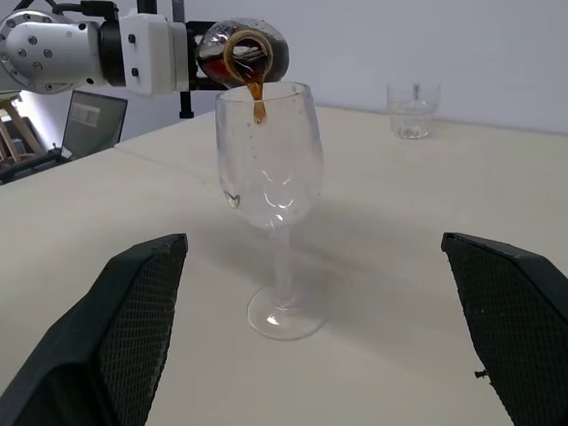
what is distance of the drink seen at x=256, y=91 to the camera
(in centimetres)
approximately 25.5 cm

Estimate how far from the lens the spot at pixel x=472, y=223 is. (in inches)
approximately 16.1 in

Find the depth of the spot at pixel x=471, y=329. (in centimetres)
approximately 9.1 cm

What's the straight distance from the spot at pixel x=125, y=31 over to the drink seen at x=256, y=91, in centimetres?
approximately 9.4 cm

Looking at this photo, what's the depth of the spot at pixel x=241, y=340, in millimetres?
approximately 301 mm

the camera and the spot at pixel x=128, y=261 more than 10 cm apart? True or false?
false

